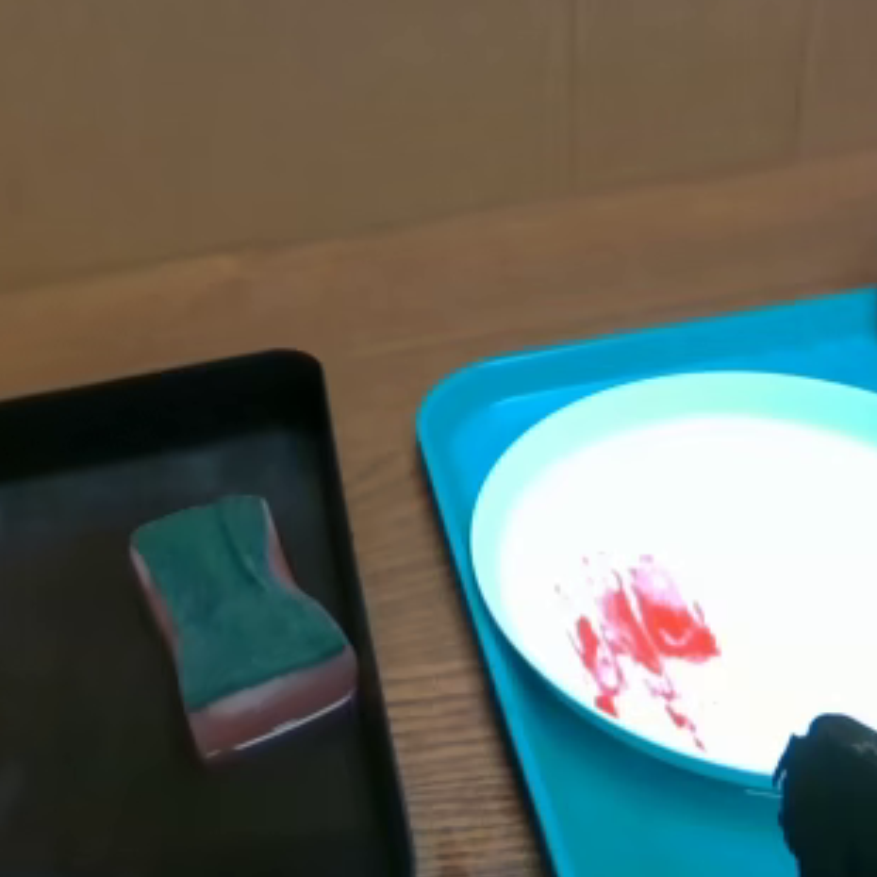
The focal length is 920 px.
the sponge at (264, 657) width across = 47 mm
